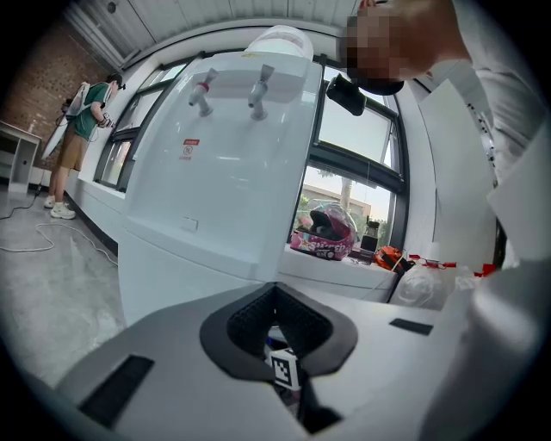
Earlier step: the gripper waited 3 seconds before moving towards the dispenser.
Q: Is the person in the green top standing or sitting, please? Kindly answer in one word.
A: Standing
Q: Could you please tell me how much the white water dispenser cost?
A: Sorry, I can't tell its price.
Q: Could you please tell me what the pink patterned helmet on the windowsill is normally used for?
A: It is normally worn to protect a rider's head.
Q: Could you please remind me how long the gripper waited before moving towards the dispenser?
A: The gripper waited 3 seconds before moving towards the dispenser.
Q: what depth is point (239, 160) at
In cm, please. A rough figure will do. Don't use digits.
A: eighteen centimetres
